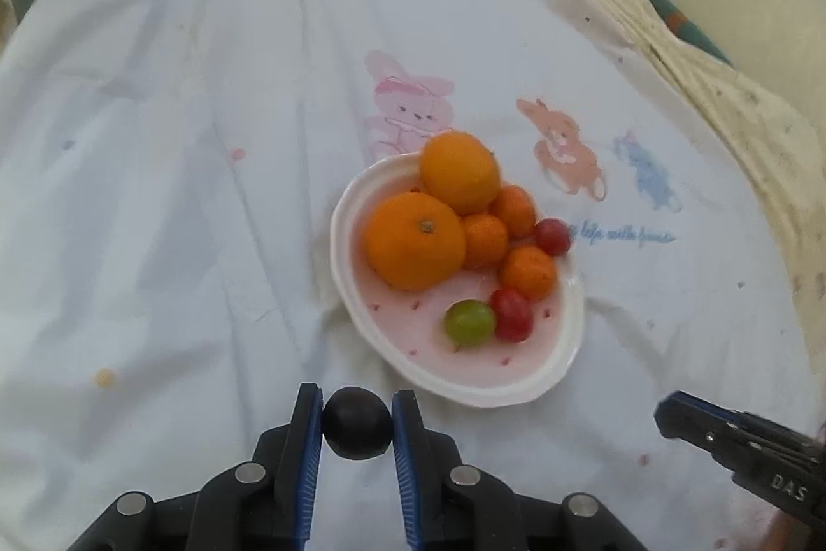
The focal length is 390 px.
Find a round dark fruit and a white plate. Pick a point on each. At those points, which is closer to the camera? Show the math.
Round dark fruit: at (357, 422), depth ~ 10.9 cm
White plate: at (493, 379), depth ~ 24.1 cm
Compare the depths: 10.9 < 24.1
Answer: round dark fruit
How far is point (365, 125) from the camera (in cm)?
29.7
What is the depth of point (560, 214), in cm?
31.6
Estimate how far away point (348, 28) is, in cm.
33.3
